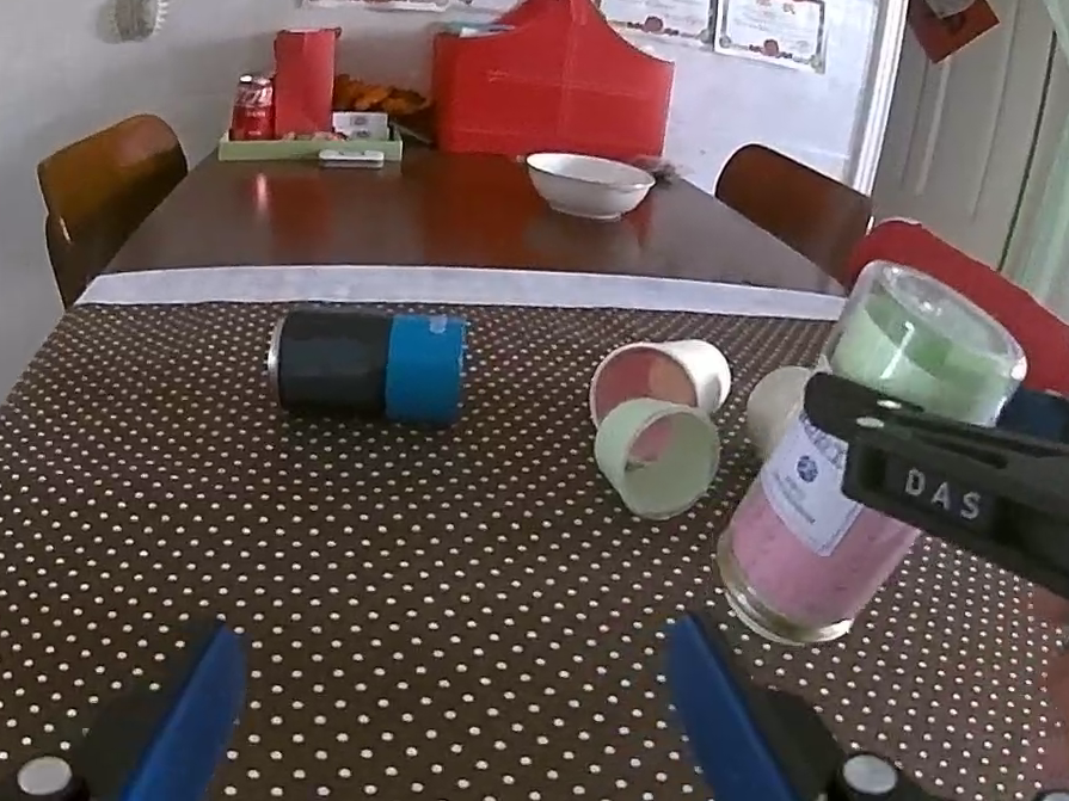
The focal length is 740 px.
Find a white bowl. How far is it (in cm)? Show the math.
Location: (581, 186)
Edge pixels: (531, 178), (646, 197)
Span in pixels = √((646 − 531)² + (197 − 178)²) = 117 px
Physical span ≈ 15.3 cm
Depth = focal length × physical span / span in pixels = 740 × 15.3 / 117 = 96.8 cm
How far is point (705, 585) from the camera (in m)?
0.365
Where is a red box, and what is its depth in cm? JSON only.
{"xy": [554, 84], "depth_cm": 117.2}
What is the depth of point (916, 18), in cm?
190.3
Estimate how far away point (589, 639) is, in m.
0.331
